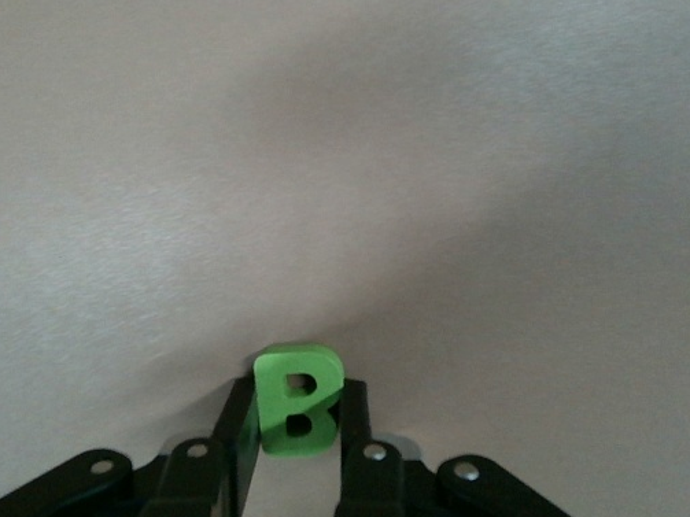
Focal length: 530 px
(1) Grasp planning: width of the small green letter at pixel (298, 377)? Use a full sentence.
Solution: The span of the small green letter at pixel (298, 377) from edge to edge is 2.2 cm.
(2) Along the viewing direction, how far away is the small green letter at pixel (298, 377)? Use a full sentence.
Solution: In this image, the depth of the small green letter at pixel (298, 377) is roughly 15.2 cm.
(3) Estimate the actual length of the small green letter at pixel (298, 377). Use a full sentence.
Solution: At full length, the small green letter at pixel (298, 377) measures close to 3.1 cm.
